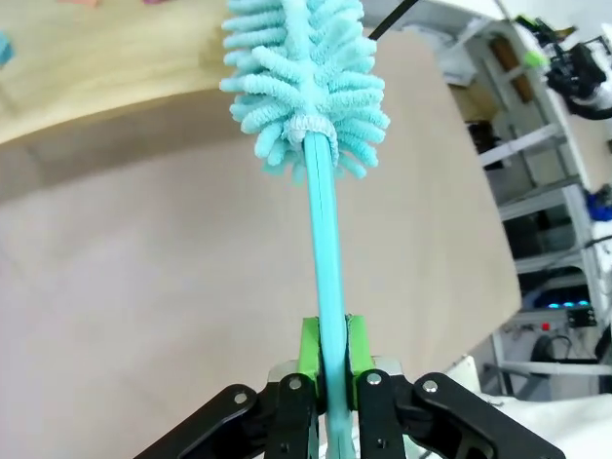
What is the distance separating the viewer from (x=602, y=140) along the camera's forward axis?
140.6 cm

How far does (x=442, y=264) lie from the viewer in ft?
1.77

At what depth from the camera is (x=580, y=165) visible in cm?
117.6

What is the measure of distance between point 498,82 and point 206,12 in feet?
9.74

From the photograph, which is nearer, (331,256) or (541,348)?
(331,256)

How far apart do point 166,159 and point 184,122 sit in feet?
0.18

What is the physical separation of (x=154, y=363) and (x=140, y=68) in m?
0.30

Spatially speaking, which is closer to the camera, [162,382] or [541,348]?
[162,382]

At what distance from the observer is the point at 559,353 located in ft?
6.63

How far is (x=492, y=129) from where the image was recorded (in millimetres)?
1901

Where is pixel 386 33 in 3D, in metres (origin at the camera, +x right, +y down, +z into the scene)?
(0.155, -0.383, 0.607)

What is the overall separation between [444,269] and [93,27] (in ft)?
1.86

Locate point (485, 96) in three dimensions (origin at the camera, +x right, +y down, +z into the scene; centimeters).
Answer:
(126.6, -94.3, 215.9)

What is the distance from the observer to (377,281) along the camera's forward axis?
0.48 metres

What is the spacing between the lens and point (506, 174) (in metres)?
2.17

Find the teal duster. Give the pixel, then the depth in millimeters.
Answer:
(305, 74), 128 millimeters

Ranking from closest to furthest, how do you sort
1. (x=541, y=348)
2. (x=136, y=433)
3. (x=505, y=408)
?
(x=136, y=433) < (x=505, y=408) < (x=541, y=348)

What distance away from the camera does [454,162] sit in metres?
0.60
